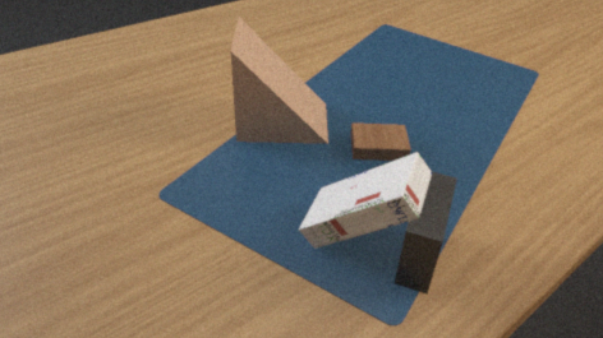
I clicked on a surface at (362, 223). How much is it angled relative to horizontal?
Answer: About 90 deg
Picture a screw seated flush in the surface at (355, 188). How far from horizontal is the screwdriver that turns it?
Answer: About 49 deg
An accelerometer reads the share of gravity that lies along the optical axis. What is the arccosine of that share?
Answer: About 49 deg
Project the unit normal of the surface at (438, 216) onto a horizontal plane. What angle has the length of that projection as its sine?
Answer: About 0 deg
